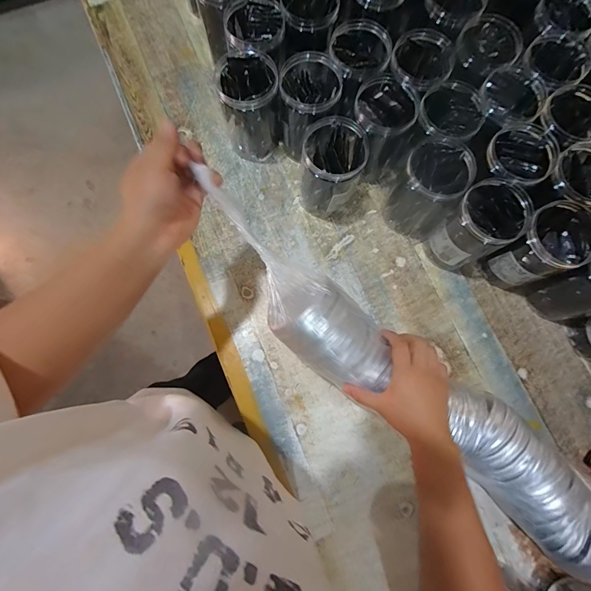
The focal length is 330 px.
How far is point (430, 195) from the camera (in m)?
0.492
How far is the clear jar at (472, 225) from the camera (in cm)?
52.6
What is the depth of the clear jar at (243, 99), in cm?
55.9
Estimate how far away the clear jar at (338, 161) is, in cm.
53.9
